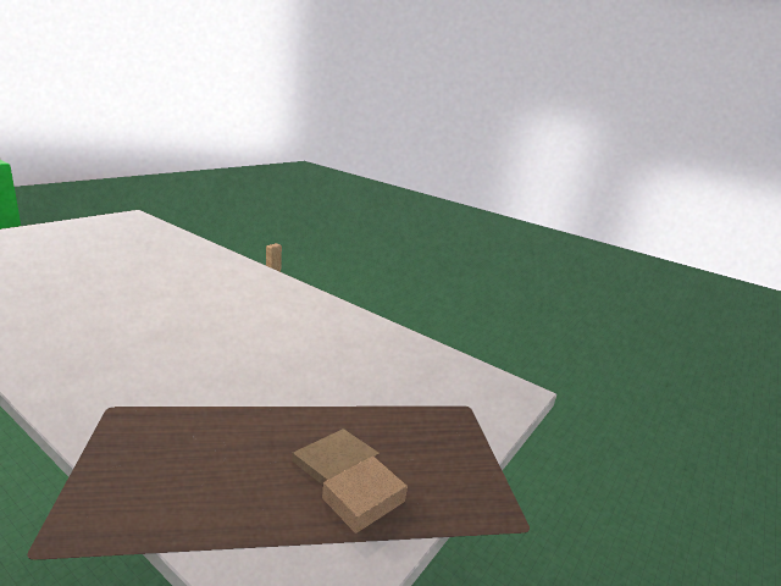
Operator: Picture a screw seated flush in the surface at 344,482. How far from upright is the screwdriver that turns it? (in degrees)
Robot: 0
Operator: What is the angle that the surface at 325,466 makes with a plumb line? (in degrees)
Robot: 82
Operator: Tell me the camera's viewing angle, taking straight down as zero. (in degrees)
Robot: 66
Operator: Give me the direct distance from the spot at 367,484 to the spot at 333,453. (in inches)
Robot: 3.5
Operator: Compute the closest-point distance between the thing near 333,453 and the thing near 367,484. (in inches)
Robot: 0.2
